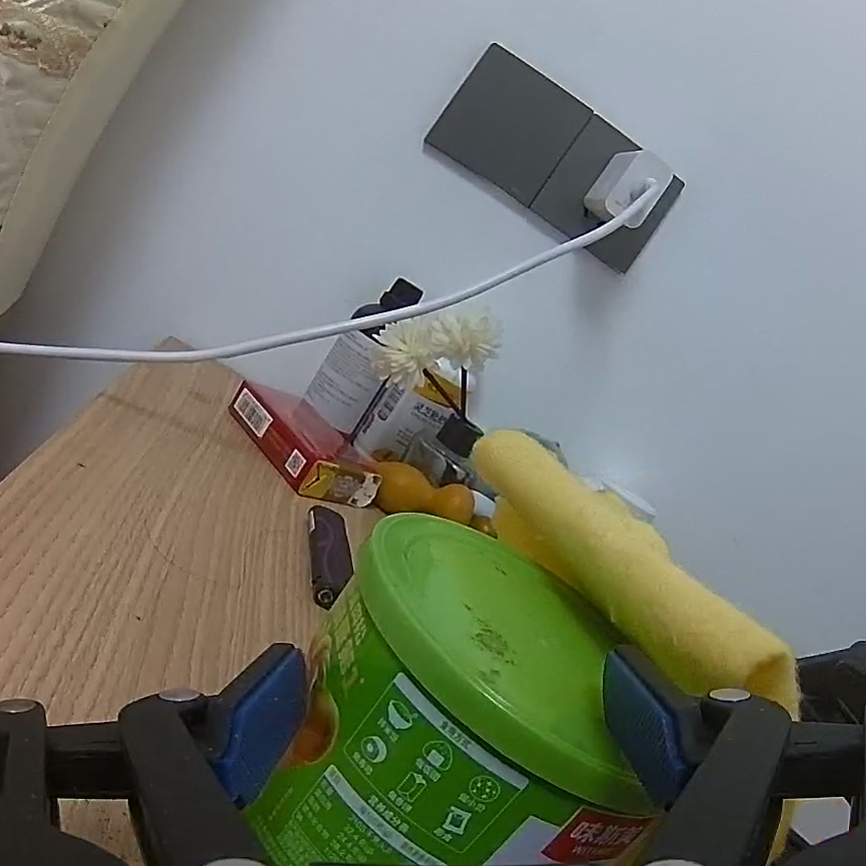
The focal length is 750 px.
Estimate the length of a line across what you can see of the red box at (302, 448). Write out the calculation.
True size ≈ 9.1 cm
Edges: (236, 393), (368, 504)
Size in pixels = sqrt((368 - 236)^2 + (504 - 393)^2) = 172 px
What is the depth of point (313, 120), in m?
0.414
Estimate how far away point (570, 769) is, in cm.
11.9
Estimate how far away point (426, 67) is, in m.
0.411
